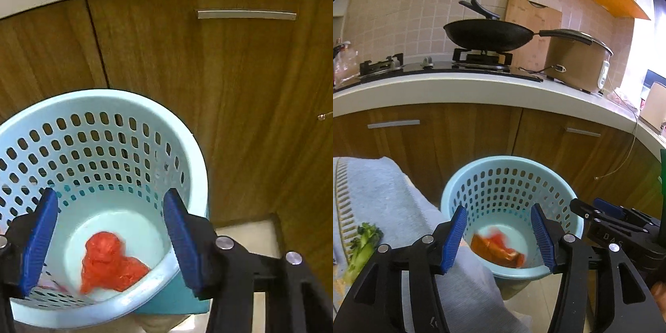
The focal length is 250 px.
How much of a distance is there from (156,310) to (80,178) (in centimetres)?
25.8

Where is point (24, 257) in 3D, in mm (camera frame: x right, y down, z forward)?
(-45, 32, 68)

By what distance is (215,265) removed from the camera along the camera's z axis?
7.9 centimetres

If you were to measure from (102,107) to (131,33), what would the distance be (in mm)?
103

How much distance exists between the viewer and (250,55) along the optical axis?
1.027 feet

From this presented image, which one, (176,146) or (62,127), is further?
(62,127)

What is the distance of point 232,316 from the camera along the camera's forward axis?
5.6 cm

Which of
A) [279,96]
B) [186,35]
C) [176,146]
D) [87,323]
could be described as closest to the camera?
[87,323]

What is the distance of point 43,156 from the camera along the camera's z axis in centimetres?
32.4

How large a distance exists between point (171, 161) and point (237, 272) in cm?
20.9

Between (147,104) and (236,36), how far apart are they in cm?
15.6

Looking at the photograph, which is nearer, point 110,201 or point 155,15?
point 155,15

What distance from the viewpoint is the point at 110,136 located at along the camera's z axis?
338mm

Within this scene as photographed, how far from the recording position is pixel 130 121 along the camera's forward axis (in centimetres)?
30.6

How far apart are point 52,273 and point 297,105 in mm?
507

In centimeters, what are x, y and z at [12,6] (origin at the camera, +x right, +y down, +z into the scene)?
(-16.8, -18.2, 19.7)

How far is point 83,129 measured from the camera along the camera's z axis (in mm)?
325

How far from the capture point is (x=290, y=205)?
0.716m

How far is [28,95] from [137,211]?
10.81 inches

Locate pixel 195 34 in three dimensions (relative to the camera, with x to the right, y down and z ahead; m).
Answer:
(0.044, -0.163, 0.280)

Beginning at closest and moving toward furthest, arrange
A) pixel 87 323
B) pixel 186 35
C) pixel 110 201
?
pixel 87 323 → pixel 186 35 → pixel 110 201

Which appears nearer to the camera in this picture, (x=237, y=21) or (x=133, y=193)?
(x=237, y=21)

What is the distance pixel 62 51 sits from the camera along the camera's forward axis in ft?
0.903
